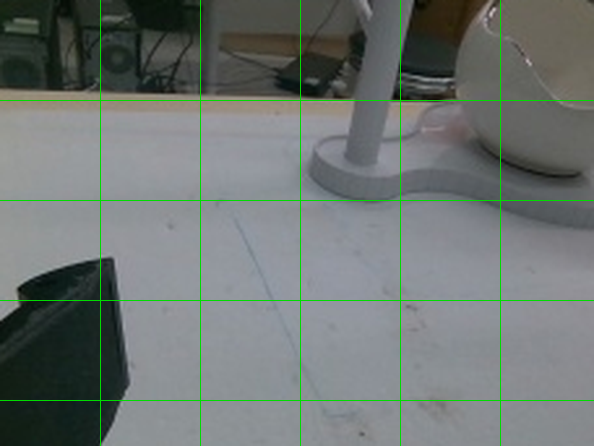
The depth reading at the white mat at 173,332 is 8.9 inches.
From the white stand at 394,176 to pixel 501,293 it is 3.9 inches.
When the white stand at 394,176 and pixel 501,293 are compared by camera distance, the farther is the white stand at 394,176.
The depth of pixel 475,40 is 14.0 inches.
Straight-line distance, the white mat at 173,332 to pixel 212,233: 2.8 inches.
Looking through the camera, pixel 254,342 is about 8.9 inches away.
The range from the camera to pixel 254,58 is 96.2 inches.
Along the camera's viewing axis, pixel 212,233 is 11.2 inches out.
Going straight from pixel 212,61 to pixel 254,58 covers 24.4 inches.
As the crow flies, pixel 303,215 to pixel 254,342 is 4.1 inches.
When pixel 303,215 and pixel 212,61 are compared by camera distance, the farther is pixel 212,61.
